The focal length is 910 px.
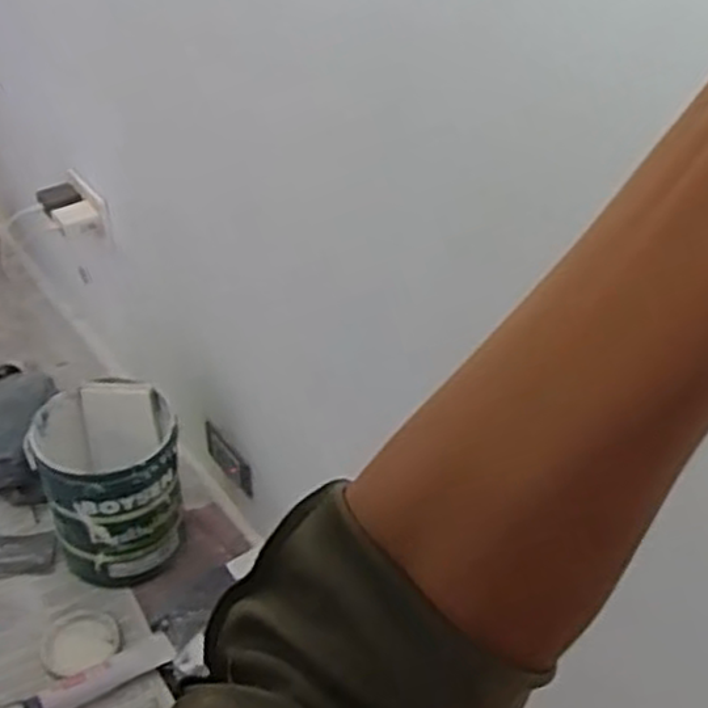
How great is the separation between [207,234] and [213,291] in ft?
0.326

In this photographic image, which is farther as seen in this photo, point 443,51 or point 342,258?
point 342,258

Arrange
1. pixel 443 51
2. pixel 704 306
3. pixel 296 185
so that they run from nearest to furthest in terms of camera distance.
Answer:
pixel 704 306, pixel 443 51, pixel 296 185

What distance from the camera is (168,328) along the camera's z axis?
1590 mm

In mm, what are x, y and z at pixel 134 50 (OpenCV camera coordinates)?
(-348, -481, 1441)

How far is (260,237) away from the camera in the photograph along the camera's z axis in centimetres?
152.4

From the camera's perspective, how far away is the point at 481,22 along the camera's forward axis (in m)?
1.299

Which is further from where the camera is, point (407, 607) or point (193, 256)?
point (193, 256)

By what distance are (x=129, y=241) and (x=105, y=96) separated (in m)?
0.242

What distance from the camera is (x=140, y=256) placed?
1571mm

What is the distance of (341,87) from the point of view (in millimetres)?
1406

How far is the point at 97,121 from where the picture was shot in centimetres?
151.1

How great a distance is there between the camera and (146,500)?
1110 millimetres

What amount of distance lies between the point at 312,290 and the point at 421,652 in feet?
4.267

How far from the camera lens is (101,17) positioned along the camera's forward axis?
1.425m

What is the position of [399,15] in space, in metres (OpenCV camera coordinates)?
(0.066, -0.493, 1.323)

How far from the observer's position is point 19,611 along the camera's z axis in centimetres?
116.4

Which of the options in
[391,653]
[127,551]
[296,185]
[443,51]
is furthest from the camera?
[296,185]

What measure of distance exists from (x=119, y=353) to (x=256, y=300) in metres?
0.264

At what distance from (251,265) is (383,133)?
0.317 metres

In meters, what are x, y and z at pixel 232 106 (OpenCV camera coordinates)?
(-0.194, -0.395, 1.452)

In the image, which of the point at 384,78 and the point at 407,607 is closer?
the point at 407,607

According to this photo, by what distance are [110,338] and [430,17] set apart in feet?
2.507
